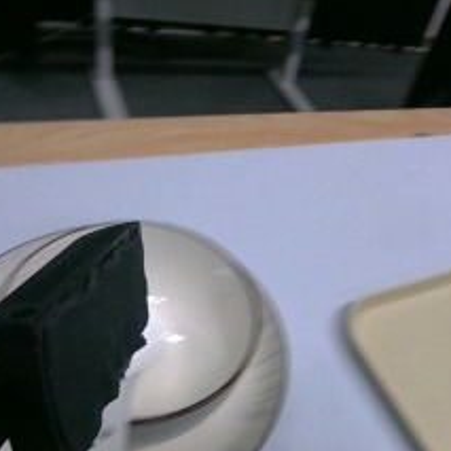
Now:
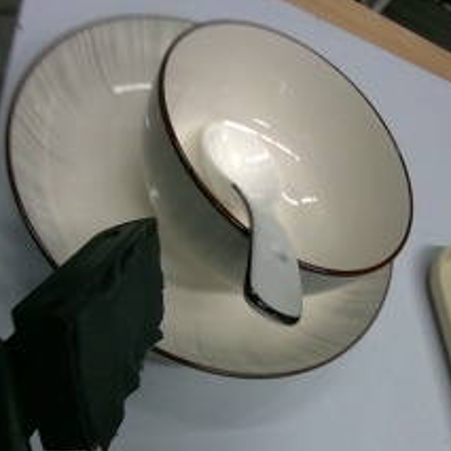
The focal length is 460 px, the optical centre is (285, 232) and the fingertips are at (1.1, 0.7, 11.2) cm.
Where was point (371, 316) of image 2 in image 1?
[271, 411]
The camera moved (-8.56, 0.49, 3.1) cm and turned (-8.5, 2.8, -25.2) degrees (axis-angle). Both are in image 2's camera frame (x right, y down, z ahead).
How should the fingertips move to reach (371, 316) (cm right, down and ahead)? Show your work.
In image 1: (271, 411)
Lens distortion: small
Without the rotation = (271, 411) rotated by (8.5, -2.8, 25.2) degrees = (192, 313)
Disparity in x = 192 - 371 = -179 px
Pixels from centre = 192 - 285 = -93 px
Depth = (focal length * move right - pixels from centre * move ahead) / disparity = (460 * (-8.56) - (-93) * 3.1) / (-179) = (-3937.6 - (-288.3)) / (-179) = -3649.3 / (-179) = 20.4 cm
Right of the camera = (x - centre x) * depth / focal length = (371 - 285) * 20.4 / 460 = 3.8 cm
Down from the camera = (y - centre y) * depth / focal length = (316 - 232) * 20.4 / 460 = 3.7 cm
Offset = (right, down, depth) - fingertips = (3.8, 3.7, 20.4) - (1.1, 0.7, 11.2) = (2.7, 3.0, 9.2) cm
Would closing now pinch that exact spot? no
